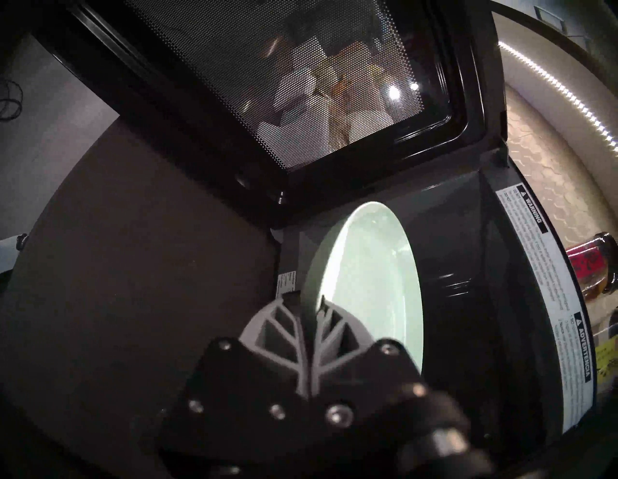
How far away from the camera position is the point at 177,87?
17.8 cm

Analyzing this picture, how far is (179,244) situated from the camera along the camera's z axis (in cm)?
21.4

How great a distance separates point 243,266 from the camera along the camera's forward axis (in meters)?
0.275

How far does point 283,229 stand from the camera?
343 millimetres

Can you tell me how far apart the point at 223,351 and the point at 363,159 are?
21.9cm

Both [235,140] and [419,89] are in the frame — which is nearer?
[419,89]

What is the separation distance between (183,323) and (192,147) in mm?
165

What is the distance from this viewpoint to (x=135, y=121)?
192 millimetres

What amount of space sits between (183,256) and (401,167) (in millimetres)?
233

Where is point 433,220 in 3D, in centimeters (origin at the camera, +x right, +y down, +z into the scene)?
(16.5, -1.8, 29.4)

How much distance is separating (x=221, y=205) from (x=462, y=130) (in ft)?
0.857

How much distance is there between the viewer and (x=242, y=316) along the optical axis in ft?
0.827

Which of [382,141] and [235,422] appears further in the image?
[382,141]

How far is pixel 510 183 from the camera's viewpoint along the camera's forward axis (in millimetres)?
196

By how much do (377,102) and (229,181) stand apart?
0.168 metres

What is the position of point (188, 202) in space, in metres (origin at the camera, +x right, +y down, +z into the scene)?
(-0.121, -0.032, 0.236)

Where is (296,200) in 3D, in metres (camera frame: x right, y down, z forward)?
(-0.012, -0.041, 0.286)

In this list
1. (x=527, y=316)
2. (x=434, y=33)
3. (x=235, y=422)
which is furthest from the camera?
(x=527, y=316)

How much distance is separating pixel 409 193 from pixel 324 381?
0.243 metres

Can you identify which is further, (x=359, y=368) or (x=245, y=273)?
(x=245, y=273)

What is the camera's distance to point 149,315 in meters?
0.172

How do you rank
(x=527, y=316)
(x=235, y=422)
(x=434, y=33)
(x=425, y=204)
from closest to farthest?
(x=235, y=422) < (x=434, y=33) < (x=527, y=316) < (x=425, y=204)

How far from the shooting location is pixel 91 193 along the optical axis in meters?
0.157
